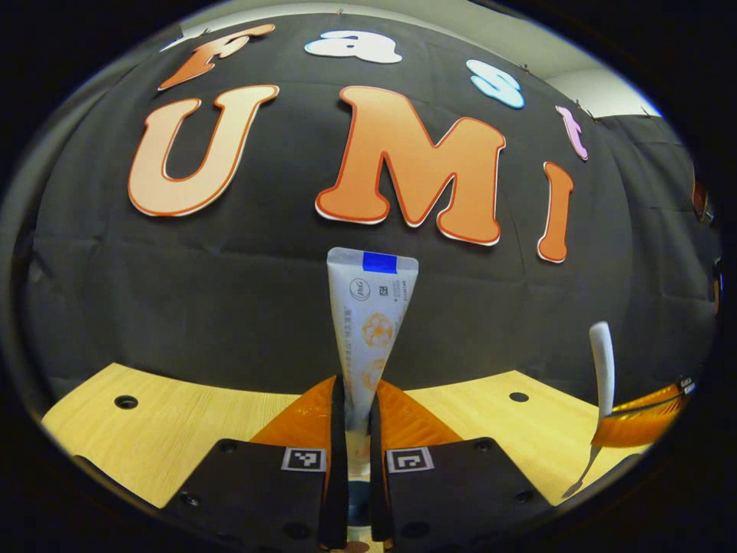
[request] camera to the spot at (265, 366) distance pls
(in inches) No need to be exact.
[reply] 17 inches
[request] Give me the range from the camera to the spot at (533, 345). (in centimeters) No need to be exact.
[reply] 61 centimeters
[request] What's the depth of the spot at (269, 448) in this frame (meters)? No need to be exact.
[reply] 0.06 meters
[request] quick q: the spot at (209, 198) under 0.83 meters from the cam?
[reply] Yep
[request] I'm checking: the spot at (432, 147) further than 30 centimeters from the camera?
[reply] Yep
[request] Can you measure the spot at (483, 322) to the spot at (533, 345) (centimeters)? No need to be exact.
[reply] 28 centimeters
